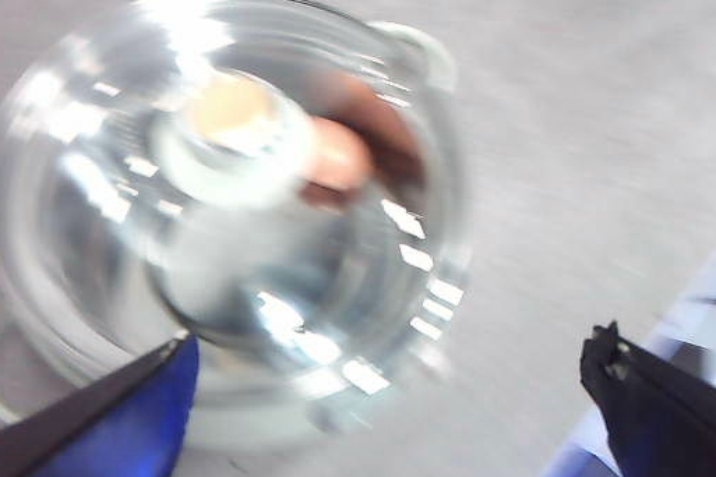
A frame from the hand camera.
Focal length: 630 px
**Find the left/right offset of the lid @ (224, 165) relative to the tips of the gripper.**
8 centimetres to the left

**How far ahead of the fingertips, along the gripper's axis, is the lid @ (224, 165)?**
Around 17 centimetres

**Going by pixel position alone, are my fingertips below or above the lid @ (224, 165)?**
Below

